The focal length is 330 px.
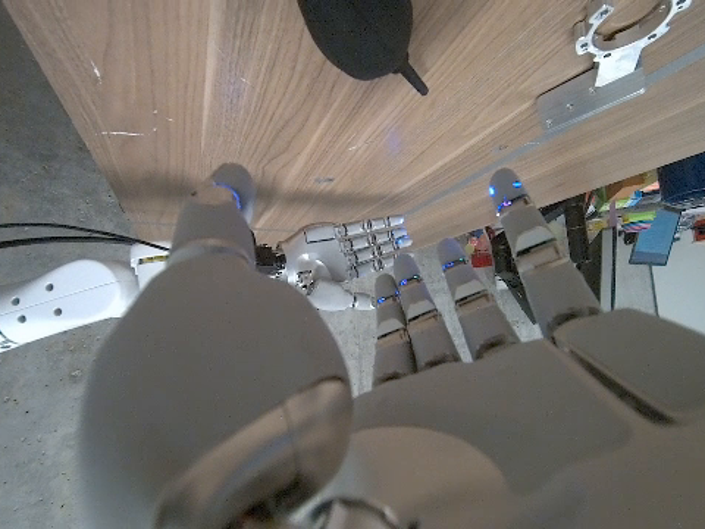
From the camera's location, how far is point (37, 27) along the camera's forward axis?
0.696 ft

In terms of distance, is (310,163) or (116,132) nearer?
(116,132)

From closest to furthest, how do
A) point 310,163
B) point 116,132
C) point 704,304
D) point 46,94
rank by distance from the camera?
point 116,132
point 310,163
point 46,94
point 704,304

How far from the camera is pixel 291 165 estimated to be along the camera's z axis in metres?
0.414

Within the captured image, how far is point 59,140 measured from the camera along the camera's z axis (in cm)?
75.4

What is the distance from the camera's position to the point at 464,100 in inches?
12.21

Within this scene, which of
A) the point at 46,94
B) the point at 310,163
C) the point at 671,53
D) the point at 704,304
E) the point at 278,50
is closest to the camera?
the point at 278,50

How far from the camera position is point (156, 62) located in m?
0.245

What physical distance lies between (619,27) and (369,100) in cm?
18.7

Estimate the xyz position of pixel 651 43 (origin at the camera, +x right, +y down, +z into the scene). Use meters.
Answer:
(0.231, -0.156, 0.256)

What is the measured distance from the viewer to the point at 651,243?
1256 mm

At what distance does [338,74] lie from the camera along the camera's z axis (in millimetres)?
268

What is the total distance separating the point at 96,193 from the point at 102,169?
18.85 inches

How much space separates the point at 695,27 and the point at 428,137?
21.1 cm

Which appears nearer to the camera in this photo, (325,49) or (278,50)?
(325,49)

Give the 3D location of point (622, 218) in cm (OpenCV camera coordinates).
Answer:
(85.6, -13.3, 103.2)

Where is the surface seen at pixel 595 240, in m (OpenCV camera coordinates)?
(0.558, -0.050, 0.744)

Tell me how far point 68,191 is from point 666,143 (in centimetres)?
109.0

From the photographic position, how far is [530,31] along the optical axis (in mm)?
238

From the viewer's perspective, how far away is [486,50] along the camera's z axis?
0.253 meters

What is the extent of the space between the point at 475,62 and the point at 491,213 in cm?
45.8

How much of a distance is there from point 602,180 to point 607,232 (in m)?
0.253

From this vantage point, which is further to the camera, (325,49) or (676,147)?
(676,147)
